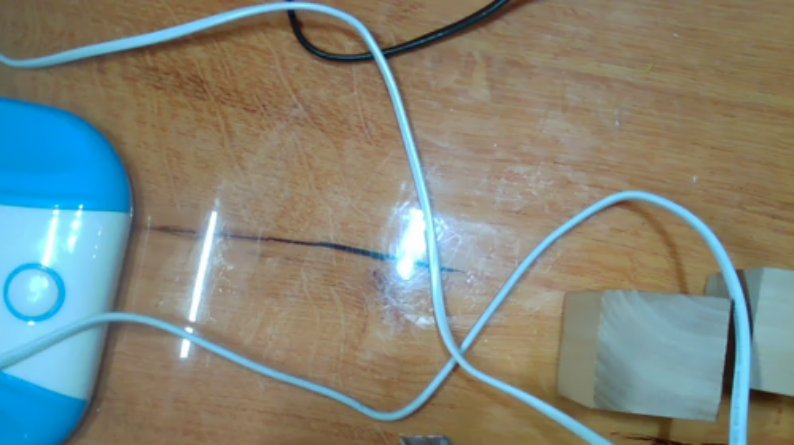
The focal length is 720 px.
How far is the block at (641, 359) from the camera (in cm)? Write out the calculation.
Actual span ≈ 4.7 cm
Edges: (637, 412), (648, 292)
Span in the image = √((648 − 637)² + (412 − 292)²) = 121 px
Distance = focal length × actual span / span in the image = 720 × 4.7 / 121 = 28.0 cm
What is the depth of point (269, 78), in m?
0.353
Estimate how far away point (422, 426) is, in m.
0.338
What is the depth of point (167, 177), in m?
0.356
